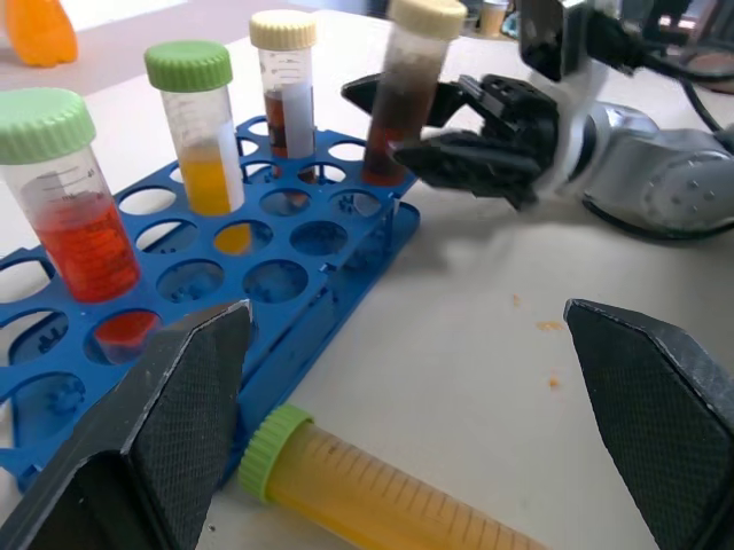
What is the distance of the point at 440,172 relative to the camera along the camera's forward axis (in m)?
0.216

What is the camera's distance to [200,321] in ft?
0.260

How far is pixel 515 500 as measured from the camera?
0.554 feet

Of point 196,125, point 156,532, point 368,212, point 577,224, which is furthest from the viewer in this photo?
point 577,224

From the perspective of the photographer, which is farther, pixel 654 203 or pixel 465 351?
pixel 654 203

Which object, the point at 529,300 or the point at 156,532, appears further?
the point at 529,300

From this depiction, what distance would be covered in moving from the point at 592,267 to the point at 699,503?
0.755 feet

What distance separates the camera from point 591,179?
0.959 ft

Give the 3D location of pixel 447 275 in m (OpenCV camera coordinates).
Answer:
(0.045, -0.001, 0.262)

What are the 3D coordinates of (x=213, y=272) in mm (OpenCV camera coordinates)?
(-71, -3, 208)

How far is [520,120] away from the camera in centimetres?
24.8

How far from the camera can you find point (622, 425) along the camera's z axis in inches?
3.14

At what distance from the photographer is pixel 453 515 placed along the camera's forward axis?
15.3 cm

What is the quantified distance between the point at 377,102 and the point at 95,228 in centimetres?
14.6

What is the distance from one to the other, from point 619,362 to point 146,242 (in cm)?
22.3

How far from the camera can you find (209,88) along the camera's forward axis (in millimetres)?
191

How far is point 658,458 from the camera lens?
0.228 ft

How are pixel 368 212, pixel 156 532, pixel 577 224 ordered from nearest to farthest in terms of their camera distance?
pixel 156 532 < pixel 368 212 < pixel 577 224

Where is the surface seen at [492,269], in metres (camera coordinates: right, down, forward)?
(0.072, -0.005, 0.267)

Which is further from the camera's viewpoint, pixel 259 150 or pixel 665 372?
pixel 259 150

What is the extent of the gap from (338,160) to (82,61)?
433mm

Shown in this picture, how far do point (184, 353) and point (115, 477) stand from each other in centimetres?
1.9

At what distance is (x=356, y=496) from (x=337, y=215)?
134 mm
